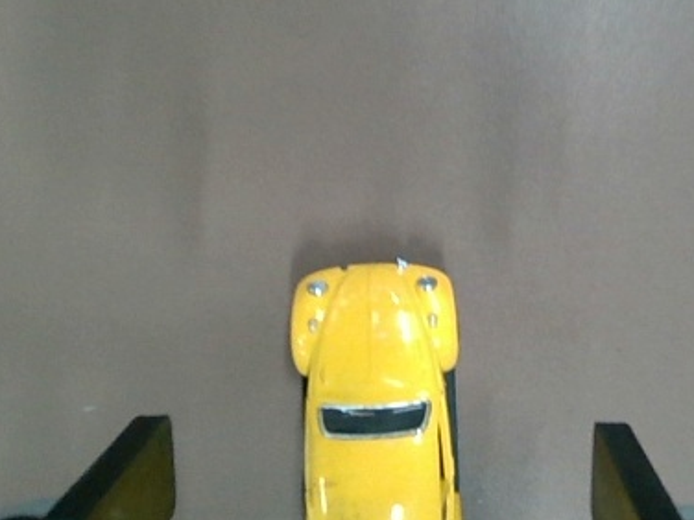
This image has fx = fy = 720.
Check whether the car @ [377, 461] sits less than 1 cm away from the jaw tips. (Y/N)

N

